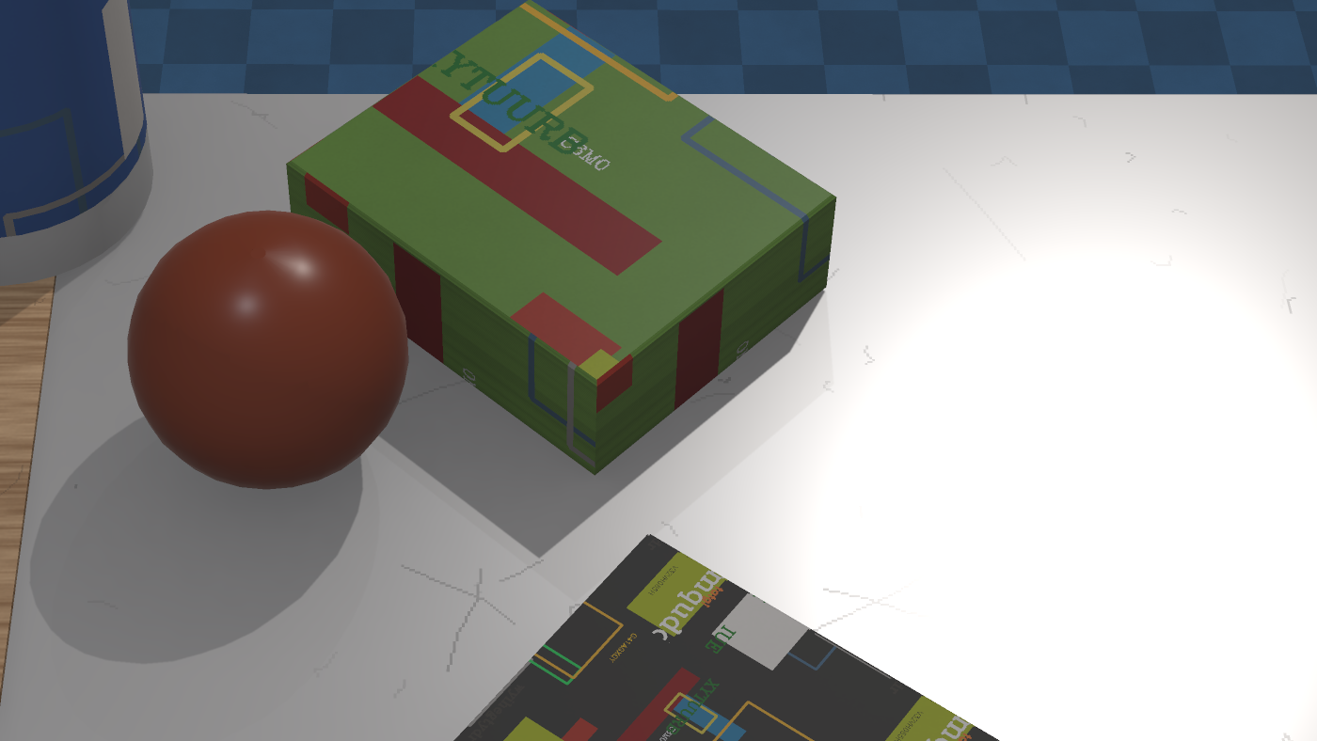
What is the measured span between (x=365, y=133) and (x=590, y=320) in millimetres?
74

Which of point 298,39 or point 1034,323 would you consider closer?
point 1034,323

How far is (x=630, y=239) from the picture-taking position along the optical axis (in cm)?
58.9

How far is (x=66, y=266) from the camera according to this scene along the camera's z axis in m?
0.615

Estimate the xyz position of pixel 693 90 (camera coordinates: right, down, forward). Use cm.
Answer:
(2.2, -17.8, 177.3)

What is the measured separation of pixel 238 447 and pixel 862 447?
0.134 meters

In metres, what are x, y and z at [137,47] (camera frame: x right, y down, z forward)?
(-0.334, -0.207, 1.783)

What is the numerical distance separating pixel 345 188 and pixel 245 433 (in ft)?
0.244

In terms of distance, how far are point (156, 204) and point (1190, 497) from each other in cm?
24.0

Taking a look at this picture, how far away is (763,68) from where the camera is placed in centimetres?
178.9

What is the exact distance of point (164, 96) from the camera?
0.657m

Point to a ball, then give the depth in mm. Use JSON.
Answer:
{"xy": [267, 350], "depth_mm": 538}

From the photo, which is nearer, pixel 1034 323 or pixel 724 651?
pixel 724 651

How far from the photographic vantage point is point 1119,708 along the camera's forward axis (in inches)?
21.63

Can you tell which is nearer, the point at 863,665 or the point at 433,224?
the point at 863,665

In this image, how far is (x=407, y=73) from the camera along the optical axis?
1.775 metres

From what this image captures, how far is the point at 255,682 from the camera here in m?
0.547

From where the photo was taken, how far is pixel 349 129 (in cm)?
60.8
